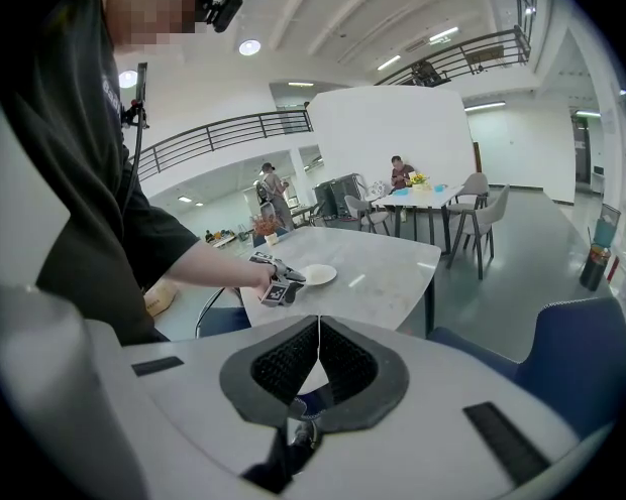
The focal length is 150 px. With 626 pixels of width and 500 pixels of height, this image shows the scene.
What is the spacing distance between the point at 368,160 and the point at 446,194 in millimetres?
2581

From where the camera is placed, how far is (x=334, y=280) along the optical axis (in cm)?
50.9

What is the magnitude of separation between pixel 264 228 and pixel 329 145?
4008 mm

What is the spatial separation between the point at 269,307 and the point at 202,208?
685.9 cm

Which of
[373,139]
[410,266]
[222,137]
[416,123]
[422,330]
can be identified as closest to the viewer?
[410,266]

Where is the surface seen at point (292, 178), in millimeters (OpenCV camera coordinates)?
(-852, -2867, 5796)

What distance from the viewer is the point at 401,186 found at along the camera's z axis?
7.613 feet

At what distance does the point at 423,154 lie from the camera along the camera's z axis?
1.980 m

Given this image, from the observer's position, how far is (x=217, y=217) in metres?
5.822

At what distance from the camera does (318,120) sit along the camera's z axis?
12.003ft

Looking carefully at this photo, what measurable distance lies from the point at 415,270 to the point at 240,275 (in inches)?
18.65

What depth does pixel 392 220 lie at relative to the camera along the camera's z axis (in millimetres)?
2742

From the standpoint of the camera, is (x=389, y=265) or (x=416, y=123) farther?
(x=416, y=123)

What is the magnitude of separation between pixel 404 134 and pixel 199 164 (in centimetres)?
457.4

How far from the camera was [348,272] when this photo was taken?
524 mm

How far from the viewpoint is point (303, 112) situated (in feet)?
12.804

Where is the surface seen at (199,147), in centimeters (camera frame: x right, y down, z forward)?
(-288.0, -252.2, 288.6)

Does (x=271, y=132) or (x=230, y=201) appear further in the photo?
(x=230, y=201)

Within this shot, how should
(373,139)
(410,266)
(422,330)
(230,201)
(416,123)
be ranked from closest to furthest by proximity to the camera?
(410,266), (422,330), (416,123), (373,139), (230,201)

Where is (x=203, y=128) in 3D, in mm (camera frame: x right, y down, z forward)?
(-2845, -3060, 2780)

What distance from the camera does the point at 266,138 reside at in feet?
11.781

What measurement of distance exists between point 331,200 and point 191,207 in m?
5.569
